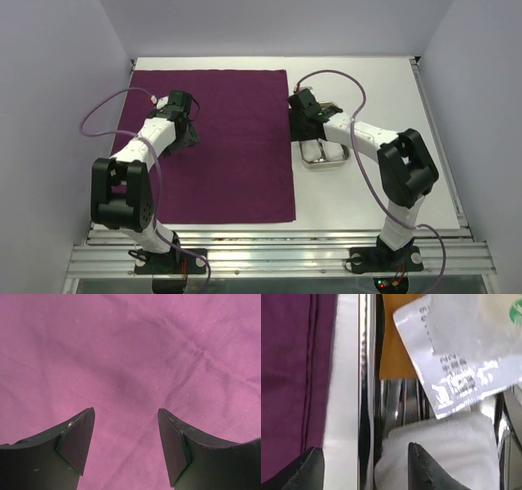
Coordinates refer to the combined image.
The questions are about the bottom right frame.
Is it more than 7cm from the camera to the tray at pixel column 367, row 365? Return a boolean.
true

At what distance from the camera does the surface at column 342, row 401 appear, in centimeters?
18.9cm

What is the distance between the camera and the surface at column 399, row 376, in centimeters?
17.5cm

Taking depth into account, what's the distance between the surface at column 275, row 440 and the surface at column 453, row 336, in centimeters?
10.6cm

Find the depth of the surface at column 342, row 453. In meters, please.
0.196m

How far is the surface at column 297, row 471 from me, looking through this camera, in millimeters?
111mm

